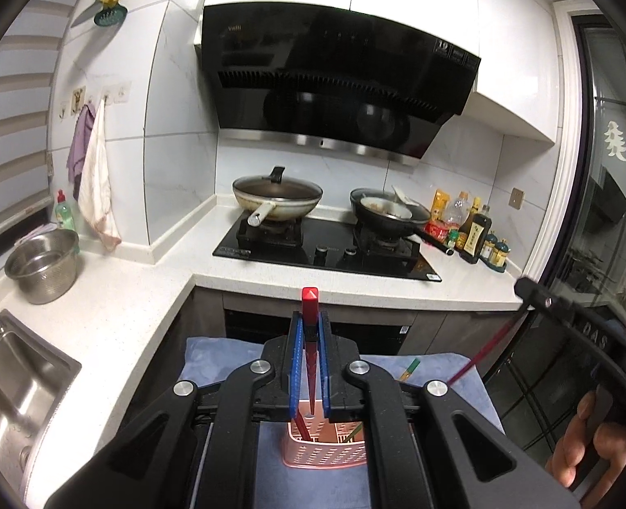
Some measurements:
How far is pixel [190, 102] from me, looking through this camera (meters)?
0.652m or so.

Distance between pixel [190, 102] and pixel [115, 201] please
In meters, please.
About 0.401m, straight-line.

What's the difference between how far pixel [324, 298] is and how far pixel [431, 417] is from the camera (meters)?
Pixel [324, 298] sits 0.622m further back.

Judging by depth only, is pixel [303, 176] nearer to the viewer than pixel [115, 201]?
No.

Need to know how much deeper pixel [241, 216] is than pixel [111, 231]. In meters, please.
Just about 0.490m.

